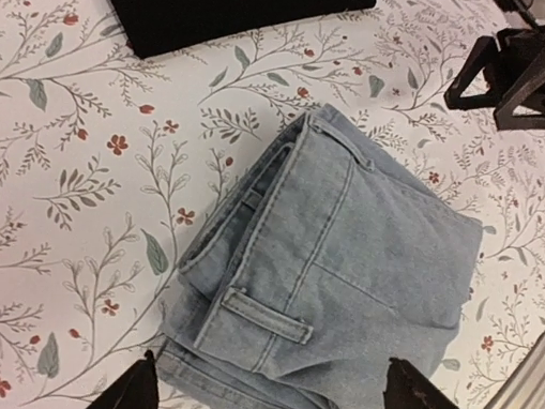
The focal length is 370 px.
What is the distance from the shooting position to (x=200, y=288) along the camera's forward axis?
0.766 ft

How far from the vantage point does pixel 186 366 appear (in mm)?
220

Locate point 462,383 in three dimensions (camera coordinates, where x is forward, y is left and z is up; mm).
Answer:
(294, -184, -176)

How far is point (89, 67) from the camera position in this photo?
0.276 meters

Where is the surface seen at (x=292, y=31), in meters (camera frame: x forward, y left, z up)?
(0.353, -0.022, 0.181)

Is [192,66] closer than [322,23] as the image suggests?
Yes

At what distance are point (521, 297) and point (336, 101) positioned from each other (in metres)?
0.310

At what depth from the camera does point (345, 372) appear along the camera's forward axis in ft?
0.705

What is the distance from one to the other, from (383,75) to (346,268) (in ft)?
0.797

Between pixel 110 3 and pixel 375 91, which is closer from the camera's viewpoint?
pixel 110 3

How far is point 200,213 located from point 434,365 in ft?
0.699

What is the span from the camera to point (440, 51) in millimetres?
425

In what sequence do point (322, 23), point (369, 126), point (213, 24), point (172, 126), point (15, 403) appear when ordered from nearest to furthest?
point (15, 403) → point (172, 126) → point (213, 24) → point (369, 126) → point (322, 23)

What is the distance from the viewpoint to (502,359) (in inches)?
12.48

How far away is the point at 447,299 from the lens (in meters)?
0.253

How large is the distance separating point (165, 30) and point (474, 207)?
36.3 centimetres

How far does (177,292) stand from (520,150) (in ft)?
1.532

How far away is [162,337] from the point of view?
23.7 cm

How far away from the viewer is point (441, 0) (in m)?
0.476

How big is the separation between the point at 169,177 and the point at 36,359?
0.170 meters

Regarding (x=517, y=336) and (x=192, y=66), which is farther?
(x=517, y=336)

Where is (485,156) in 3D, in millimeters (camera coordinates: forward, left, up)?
(391, -260, 57)

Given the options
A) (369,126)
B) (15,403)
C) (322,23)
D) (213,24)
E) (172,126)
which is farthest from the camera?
(322,23)
